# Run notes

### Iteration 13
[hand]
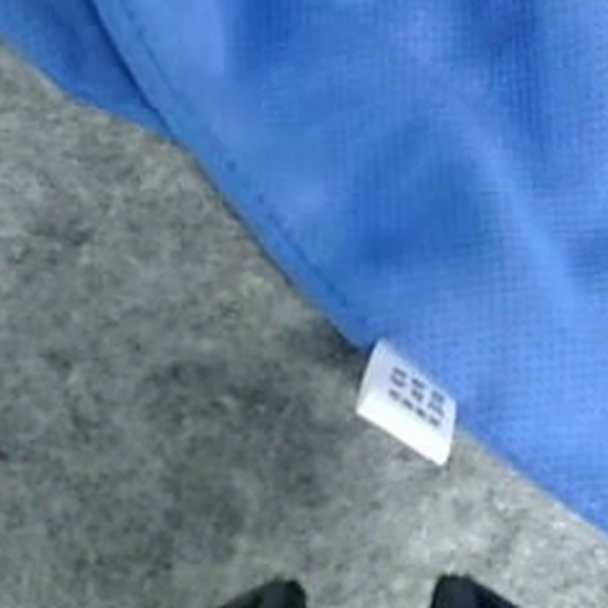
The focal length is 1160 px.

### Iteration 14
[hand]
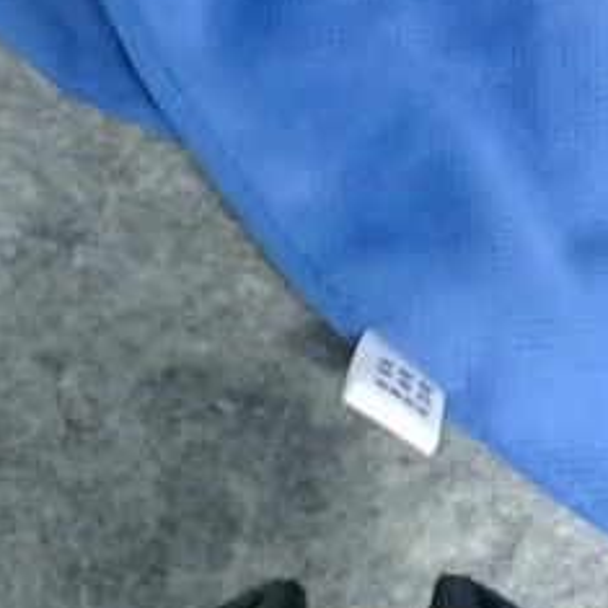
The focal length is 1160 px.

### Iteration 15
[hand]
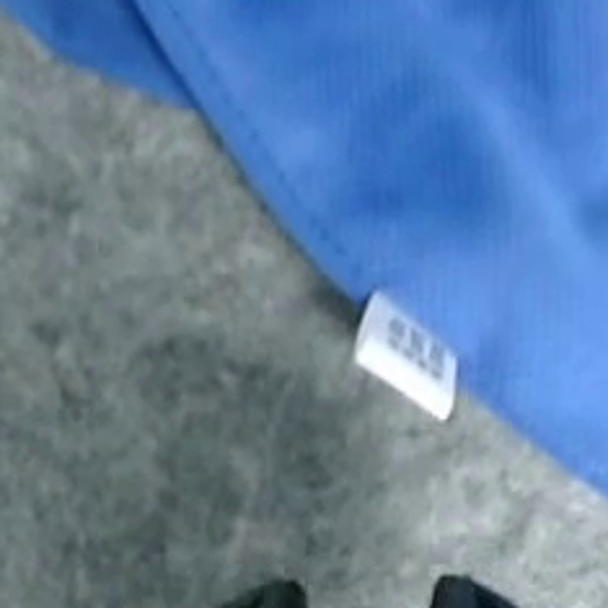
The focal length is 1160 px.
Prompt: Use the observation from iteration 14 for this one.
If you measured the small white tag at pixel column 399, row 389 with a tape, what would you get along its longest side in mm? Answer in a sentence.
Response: In the real world, the longest dimension of the small white tag at pixel column 399, row 389 is about 16 millimeters.

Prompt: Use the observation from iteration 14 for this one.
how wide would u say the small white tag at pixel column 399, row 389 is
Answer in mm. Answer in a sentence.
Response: The width across the small white tag at pixel column 399, row 389 works out to 10 millimeters.

